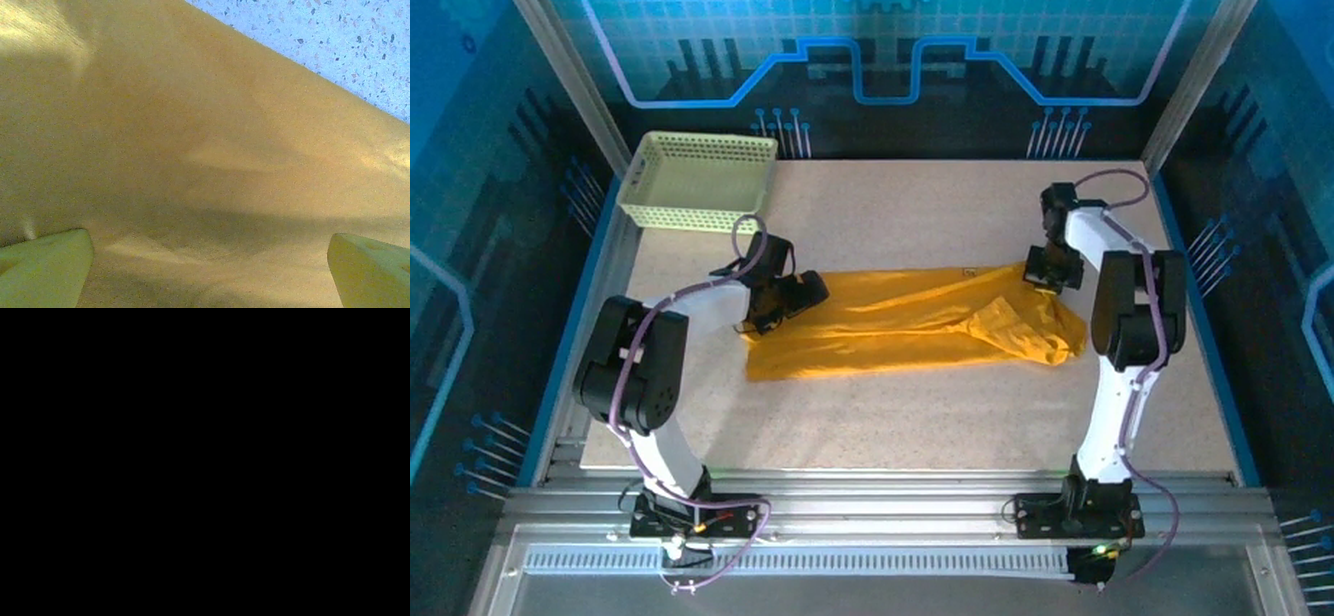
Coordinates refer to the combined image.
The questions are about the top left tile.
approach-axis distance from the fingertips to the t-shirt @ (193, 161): 1 inch.
